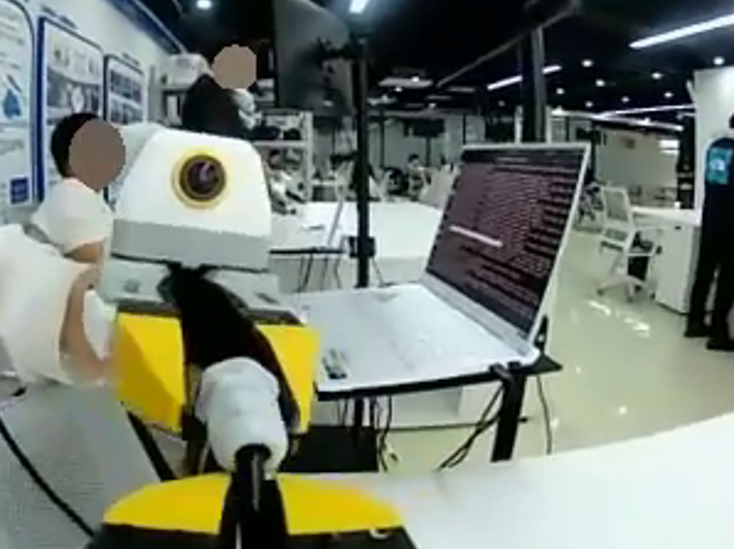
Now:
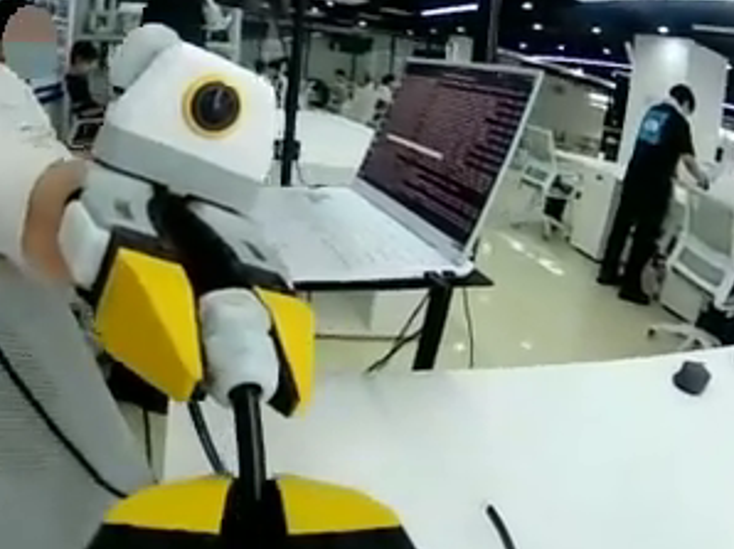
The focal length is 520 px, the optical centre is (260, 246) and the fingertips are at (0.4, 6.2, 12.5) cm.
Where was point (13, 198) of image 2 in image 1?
[51, 303]
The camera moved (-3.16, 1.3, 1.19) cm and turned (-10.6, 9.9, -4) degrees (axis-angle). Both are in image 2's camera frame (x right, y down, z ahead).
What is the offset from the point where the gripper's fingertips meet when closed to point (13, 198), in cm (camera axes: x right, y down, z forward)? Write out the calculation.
Match in image 1: (51, 303)
Lens distortion: too large to triangulate
Depth by eye ≈ 26.7 cm
Right of the camera ≈ -13.9 cm
Down from the camera ≈ -2.7 cm
From the fingertips = (right, down, depth) - fingertips = (-13.9, -2.7, 26.7) - (0.4, 6.2, 12.5) = (-14.3, -8.9, 14.2) cm
Between the fingers? no
